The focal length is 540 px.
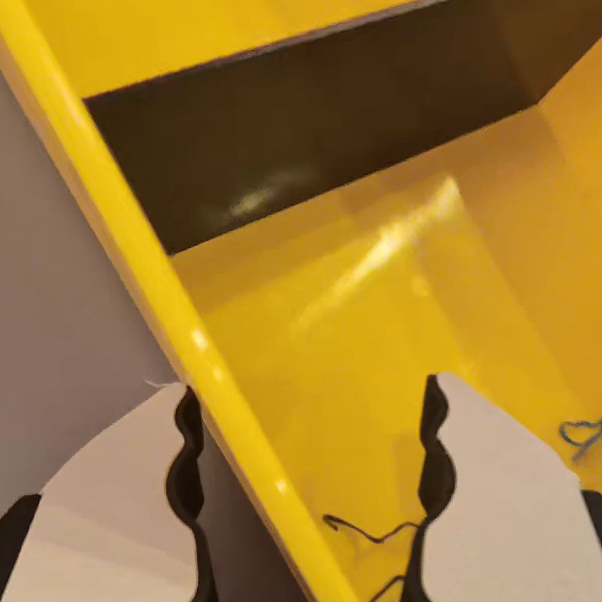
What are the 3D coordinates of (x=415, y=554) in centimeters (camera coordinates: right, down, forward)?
(1.7, 3.7, 7.1)

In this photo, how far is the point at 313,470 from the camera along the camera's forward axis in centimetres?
16.6

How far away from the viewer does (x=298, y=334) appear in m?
0.181

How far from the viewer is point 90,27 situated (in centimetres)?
20.3

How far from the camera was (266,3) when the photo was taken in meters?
0.226

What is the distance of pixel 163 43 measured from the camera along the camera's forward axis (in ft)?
0.682

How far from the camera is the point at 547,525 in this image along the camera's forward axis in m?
0.076

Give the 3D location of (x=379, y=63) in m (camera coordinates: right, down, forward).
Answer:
(0.020, -0.056, 0.155)

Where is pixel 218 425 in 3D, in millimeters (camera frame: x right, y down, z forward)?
(-14, 22, 88)

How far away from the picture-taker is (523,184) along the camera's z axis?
0.230 meters

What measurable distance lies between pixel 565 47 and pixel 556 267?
74 millimetres

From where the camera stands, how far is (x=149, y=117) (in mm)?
122

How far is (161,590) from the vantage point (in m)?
0.066
